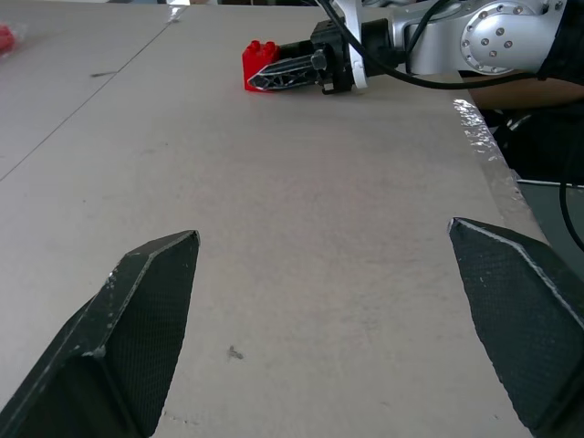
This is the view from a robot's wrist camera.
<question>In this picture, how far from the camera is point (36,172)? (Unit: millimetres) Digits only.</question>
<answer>300</answer>
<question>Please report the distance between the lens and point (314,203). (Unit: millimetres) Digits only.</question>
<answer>258</answer>
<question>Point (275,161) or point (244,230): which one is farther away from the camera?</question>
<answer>point (275,161)</answer>
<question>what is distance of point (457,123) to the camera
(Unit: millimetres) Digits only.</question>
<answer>327</answer>
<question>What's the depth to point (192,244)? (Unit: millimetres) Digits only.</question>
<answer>99</answer>
